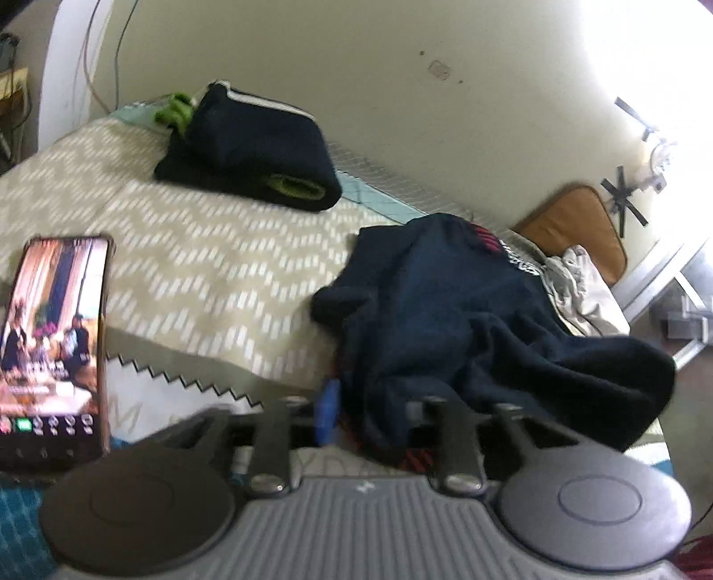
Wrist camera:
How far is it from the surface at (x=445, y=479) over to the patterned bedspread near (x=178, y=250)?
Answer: Approx. 23.2 centimetres
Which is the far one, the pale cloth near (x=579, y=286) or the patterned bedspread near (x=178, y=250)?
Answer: The pale cloth
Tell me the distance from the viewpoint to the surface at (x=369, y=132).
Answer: Approx. 48.4 centimetres
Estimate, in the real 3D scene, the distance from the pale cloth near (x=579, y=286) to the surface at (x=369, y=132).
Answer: Approx. 46.3 centimetres
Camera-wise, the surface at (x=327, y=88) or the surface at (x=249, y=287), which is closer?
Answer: The surface at (x=249, y=287)
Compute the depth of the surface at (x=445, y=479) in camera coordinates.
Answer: Approx. 6.0 centimetres
